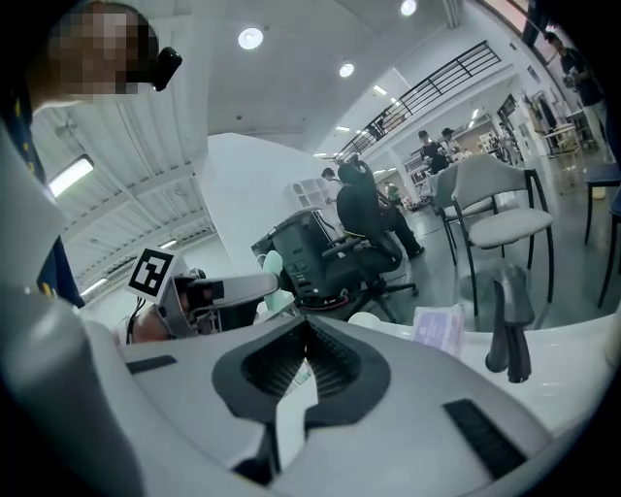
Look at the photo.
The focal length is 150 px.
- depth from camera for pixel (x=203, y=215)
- 3.06 metres
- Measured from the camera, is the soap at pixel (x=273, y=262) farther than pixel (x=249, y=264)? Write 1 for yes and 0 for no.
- 0
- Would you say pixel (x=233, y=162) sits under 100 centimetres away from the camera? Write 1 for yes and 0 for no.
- 0
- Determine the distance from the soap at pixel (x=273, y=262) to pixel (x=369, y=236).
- 0.85 metres
